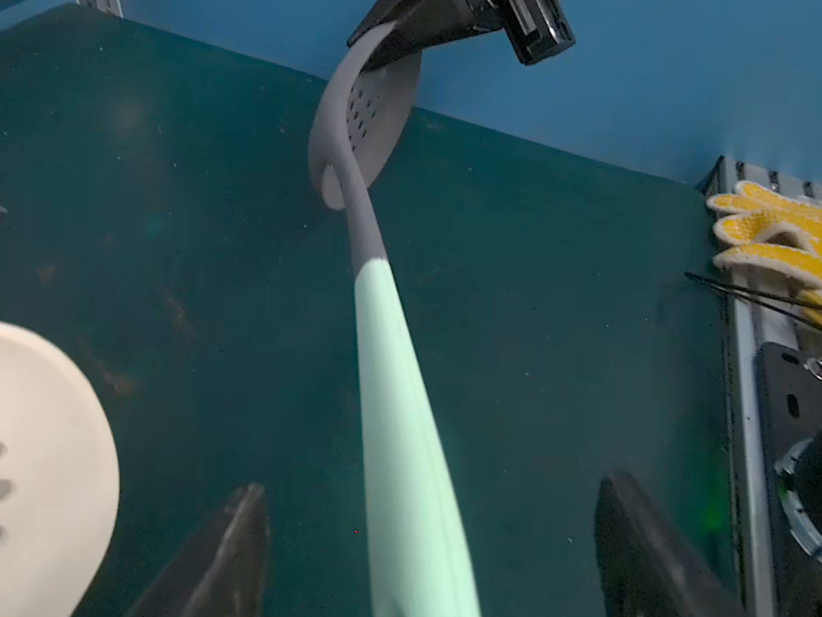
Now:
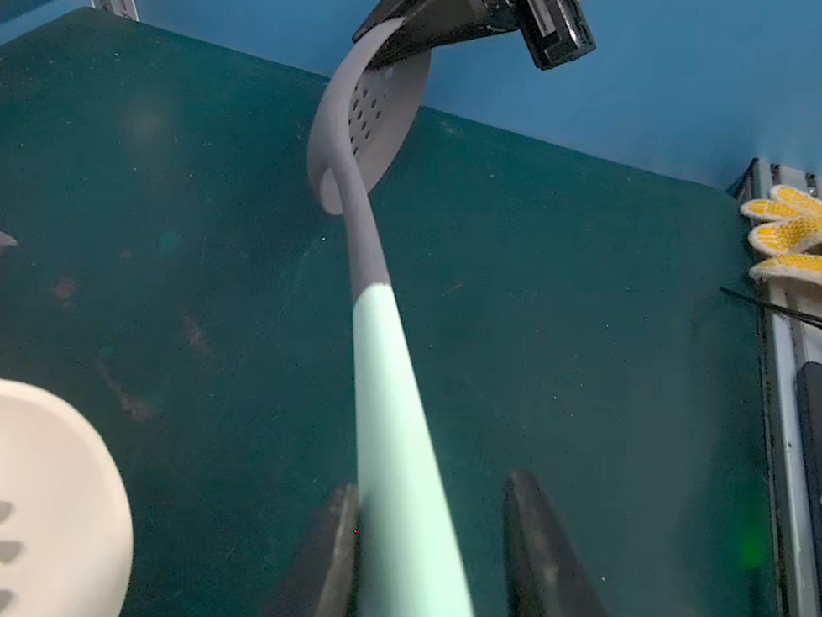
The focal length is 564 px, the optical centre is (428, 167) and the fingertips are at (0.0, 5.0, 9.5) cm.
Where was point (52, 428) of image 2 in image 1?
[46, 375]
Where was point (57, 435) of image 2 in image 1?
[50, 383]
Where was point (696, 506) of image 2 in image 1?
[660, 474]
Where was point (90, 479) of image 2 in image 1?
[80, 427]
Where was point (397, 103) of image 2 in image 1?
[391, 103]
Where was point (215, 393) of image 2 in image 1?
[197, 369]
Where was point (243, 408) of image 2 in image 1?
[226, 383]
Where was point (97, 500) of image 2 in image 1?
[87, 448]
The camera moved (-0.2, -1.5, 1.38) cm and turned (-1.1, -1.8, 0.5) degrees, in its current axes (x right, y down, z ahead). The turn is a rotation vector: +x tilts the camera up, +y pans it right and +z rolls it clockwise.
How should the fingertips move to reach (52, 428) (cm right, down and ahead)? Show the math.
In image 1: (46, 375)
Lens distortion: small
Without the rotation = (46, 375) rotated by (1.1, 1.8, -0.5) degrees = (76, 362)
Shift in y = 362 - 428 = -66 px
Pixels from centre = 362 - 167 = 195 px
Depth = (focal length × move down - pixels from centre × move ahead) / shift = (564 × (-1.5) - 195 × 1.38) / (-66) = (-846 - 269.1) / (-66) = -1115.1 / (-66) = 16.9 cm
Right of the camera ≈ -11.3 cm
Down from the camera ≈ 7.3 cm
Offset = (right, down, depth) - fingertips = (-11.3, 7.3, 16.9) - (0.0, 5.0, 9.5) = (-11.3, 2.3, 7.4) cm
Is that point where the fingertips would close? no
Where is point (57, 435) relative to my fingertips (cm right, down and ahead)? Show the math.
In image 1: (50, 383)
Lens distortion: small
Without the rotation = (50, 383) rotated by (1.1, 1.8, -0.5) degrees = (79, 370)
Shift in y = 370 - 435 = -65 px
Pixels from centre = 370 - 167 = 203 px
Depth = (focal length × move down - pixels from centre × move ahead) / shift = (564 × (-1.5) - 203 × 1.38) / (-65) = (-846 - 280.14) / (-65) = -1126.14 / (-65) = 17.3 cm
Right of the camera ≈ -11.4 cm
Down from the camera ≈ 7.7 cm
Offset = (right, down, depth) - fingertips = (-11.4, 7.7, 17.3) - (0.0, 5.0, 9.5) = (-11.4, 2.7, 7.8) cm
Is that point where the fingertips would close? no
